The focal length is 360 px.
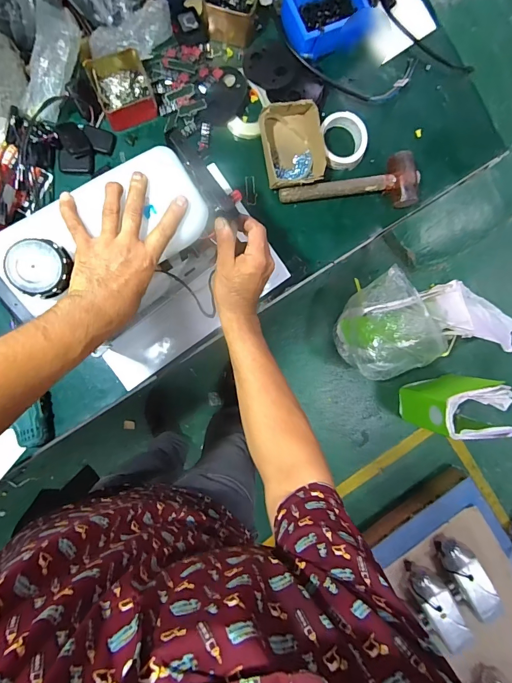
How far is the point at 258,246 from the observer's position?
0.47m

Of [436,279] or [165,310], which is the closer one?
[165,310]

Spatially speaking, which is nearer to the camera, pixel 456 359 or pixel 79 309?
pixel 79 309

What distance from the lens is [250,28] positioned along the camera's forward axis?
698 millimetres

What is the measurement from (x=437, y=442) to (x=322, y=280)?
863 millimetres

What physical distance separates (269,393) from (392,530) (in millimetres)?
1310

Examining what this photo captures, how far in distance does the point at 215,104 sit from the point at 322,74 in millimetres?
220

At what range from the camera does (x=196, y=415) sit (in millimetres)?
1409

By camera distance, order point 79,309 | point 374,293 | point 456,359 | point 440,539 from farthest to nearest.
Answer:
point 456,359 → point 440,539 → point 374,293 → point 79,309

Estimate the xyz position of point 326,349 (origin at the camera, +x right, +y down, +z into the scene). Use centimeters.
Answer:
(29.4, 3.4, 147.8)

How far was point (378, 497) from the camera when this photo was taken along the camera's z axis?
4.838ft

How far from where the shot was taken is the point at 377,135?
2.421ft

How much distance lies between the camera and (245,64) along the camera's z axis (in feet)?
2.23

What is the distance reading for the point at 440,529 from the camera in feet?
4.75

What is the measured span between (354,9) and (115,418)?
140.6 cm

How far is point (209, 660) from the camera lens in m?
0.20

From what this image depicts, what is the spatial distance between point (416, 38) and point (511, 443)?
169.9 cm

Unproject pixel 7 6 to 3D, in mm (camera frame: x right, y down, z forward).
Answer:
(-408, -550, 585)

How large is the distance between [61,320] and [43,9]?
1.979 ft

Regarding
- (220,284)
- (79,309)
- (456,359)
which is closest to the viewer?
(79,309)

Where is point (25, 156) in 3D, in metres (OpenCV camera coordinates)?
(-0.404, -0.323, 0.623)

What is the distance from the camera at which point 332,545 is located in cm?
32.4

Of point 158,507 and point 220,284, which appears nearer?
point 158,507
